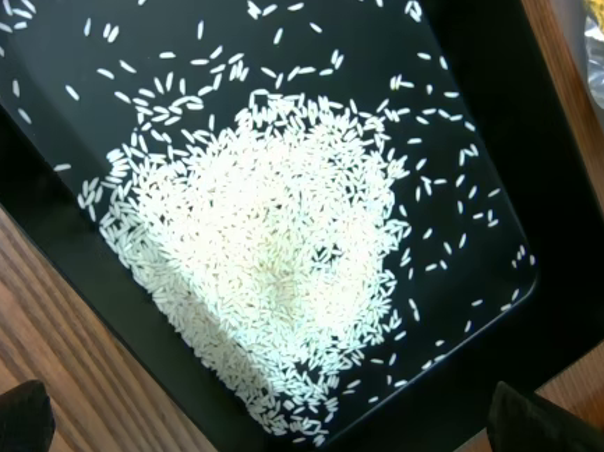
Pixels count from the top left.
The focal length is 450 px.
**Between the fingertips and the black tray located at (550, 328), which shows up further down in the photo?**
The fingertips

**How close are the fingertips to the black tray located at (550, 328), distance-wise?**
Around 7.4 inches

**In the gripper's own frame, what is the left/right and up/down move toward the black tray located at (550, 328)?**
Right: 5.4 inches and down: 2.5 inches

